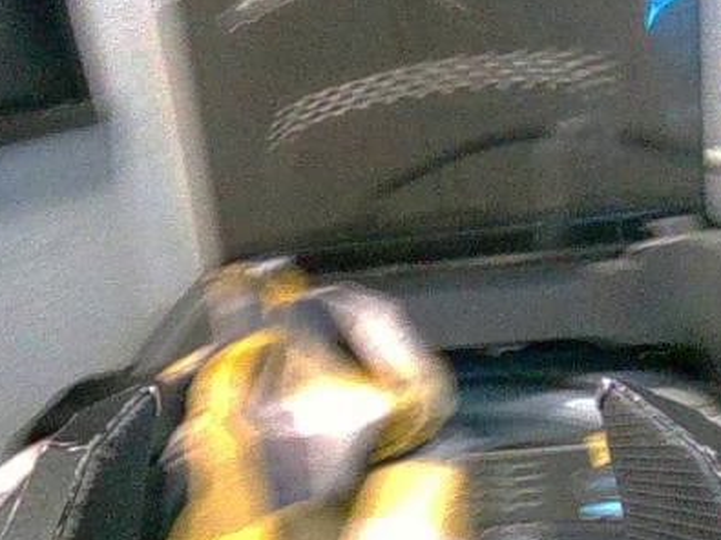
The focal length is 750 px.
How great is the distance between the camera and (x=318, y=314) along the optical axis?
370 millimetres

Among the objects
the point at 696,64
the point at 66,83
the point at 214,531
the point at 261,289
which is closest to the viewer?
the point at 214,531

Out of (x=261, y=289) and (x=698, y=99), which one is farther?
(x=698, y=99)

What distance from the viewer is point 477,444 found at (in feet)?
1.180

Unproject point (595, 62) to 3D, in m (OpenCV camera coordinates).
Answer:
(0.181, -0.161, 0.604)

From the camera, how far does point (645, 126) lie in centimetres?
60.9

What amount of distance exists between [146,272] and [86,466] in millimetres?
824

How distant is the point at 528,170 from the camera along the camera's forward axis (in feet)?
2.075

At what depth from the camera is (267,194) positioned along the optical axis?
2.172 ft

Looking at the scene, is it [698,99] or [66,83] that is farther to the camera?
[66,83]

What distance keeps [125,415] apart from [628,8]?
0.589 meters

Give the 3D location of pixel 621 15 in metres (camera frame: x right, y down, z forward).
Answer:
(0.196, -0.193, 0.592)

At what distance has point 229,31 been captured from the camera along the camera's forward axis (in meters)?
0.631

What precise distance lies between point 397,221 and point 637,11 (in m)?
0.244

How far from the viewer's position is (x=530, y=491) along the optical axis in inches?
13.03

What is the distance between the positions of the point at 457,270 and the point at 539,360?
4.17 inches

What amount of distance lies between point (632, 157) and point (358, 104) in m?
0.224

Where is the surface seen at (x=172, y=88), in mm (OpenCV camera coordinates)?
(-167, -161, 648)

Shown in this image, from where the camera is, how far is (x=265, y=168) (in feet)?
2.156

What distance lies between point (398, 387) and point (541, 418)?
355mm

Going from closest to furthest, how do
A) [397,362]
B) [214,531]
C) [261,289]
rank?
[214,531]
[397,362]
[261,289]

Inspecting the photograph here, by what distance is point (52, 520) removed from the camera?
7.2 centimetres
